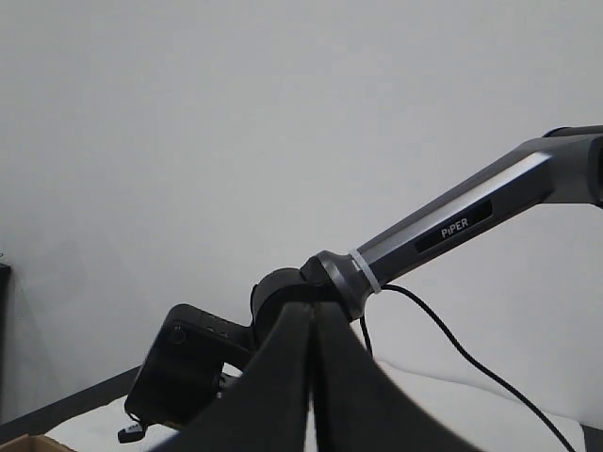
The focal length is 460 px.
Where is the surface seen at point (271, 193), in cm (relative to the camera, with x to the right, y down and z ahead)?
(-5.9, -2.4, 90.0)

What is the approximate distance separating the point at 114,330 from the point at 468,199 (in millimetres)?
1031

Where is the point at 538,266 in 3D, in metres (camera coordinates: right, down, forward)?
(0.354, 0.091, 0.704)

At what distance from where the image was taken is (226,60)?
900 mm

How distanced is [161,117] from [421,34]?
0.572 metres

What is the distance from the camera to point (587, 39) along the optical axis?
0.609 meters

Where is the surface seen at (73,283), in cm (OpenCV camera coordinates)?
(-59.0, 20.1, 120.7)

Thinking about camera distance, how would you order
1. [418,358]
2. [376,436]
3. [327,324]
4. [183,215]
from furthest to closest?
1. [183,215]
2. [418,358]
3. [327,324]
4. [376,436]

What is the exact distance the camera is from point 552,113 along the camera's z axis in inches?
25.26

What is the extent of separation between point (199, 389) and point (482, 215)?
25.5 centimetres

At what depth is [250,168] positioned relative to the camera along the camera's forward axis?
91.6 cm

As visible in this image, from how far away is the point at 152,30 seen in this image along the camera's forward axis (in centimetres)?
98.9

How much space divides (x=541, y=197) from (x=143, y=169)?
2.902 feet

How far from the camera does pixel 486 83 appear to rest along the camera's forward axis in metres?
0.677

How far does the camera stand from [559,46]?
0.626m

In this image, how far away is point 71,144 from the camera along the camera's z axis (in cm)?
115.5

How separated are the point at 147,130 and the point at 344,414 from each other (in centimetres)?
104.3

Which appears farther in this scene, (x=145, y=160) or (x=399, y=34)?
(x=145, y=160)

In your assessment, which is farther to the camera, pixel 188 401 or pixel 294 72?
pixel 294 72

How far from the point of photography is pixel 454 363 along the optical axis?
788 mm

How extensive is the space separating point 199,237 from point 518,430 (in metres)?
0.674

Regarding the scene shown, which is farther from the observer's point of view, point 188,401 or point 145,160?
point 145,160

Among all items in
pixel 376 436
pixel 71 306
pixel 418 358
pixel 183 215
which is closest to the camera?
pixel 376 436
